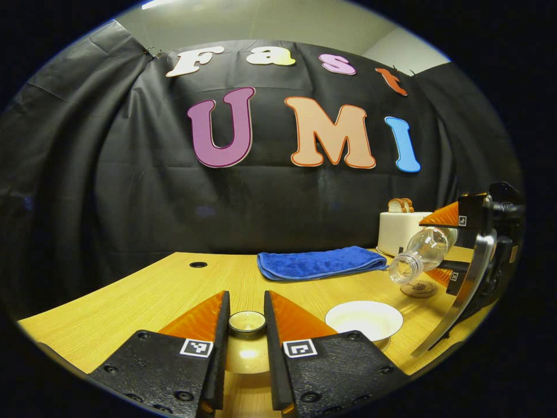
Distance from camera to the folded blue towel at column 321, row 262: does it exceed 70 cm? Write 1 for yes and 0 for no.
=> 0
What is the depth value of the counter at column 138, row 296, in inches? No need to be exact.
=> Approximately 9 in.
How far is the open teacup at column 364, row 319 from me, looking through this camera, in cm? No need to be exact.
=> Approximately 19 cm.
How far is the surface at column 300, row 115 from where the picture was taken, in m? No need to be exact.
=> Approximately 0.58 m.
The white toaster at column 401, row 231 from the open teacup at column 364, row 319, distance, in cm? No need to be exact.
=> Approximately 37 cm.
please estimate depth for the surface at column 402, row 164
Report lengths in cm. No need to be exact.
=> Approximately 60 cm.
